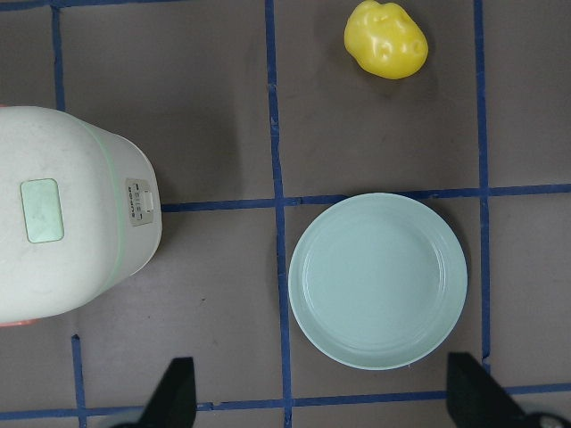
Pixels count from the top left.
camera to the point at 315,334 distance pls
47.1 cm
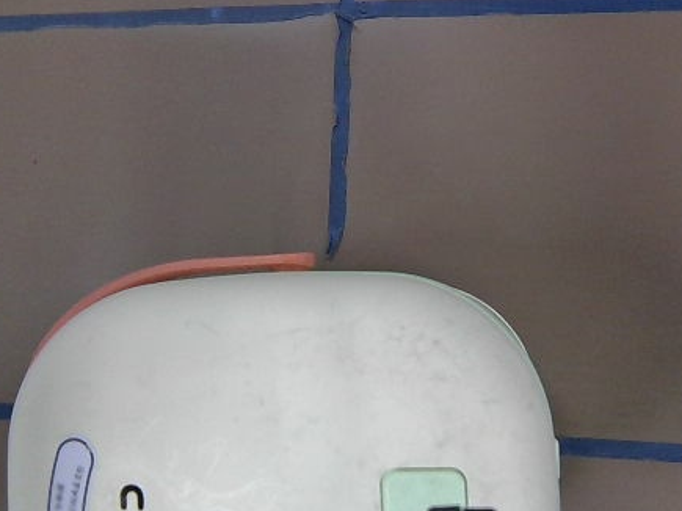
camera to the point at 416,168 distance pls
40.1 cm
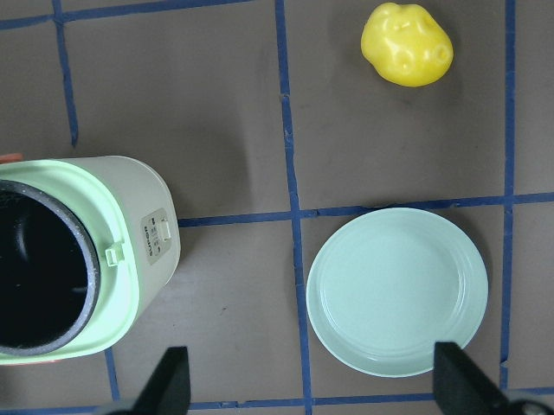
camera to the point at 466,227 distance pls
45.0 cm
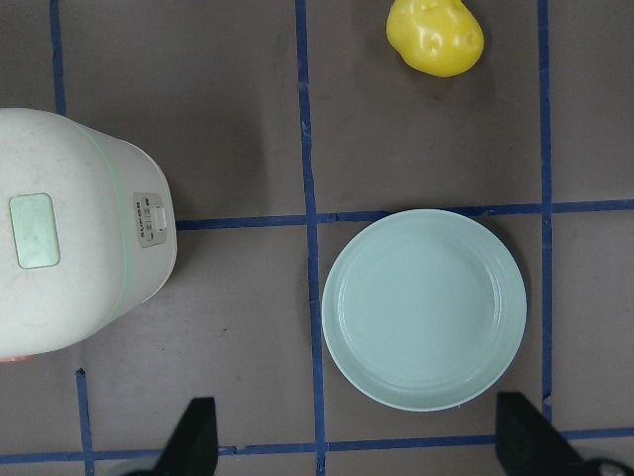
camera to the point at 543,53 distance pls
44.9 cm
